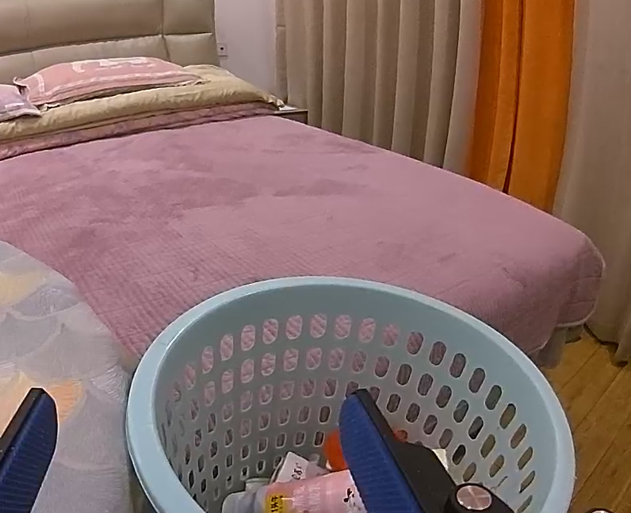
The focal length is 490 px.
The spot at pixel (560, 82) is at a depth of 1458 millimetres.
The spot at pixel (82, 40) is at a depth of 1856 millimetres.
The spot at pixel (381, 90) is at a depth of 2081 millimetres.
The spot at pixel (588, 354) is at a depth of 1464 millimetres.
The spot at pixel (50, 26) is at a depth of 1736 millimetres.
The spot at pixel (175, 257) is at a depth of 768 millimetres.
